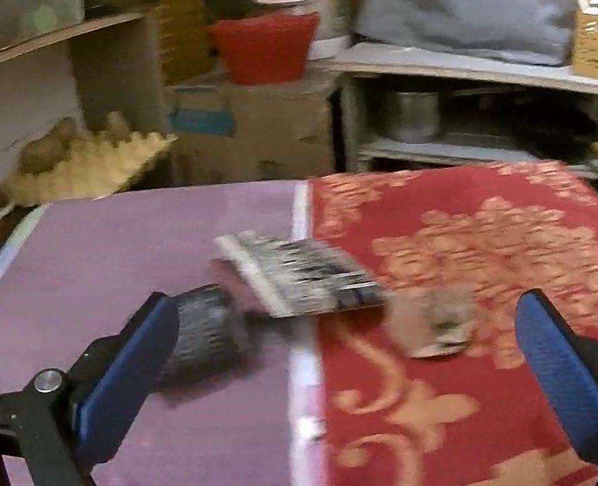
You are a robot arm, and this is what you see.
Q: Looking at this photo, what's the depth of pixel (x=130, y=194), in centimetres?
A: 47.8 centimetres
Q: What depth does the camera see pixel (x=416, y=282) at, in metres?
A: 0.325 metres
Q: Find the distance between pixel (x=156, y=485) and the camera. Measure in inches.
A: 8.1 inches
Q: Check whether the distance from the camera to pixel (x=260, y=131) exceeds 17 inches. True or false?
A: true
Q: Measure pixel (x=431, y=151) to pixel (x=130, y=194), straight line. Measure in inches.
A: 24.5 inches
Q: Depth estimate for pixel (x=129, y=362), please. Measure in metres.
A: 0.087 metres
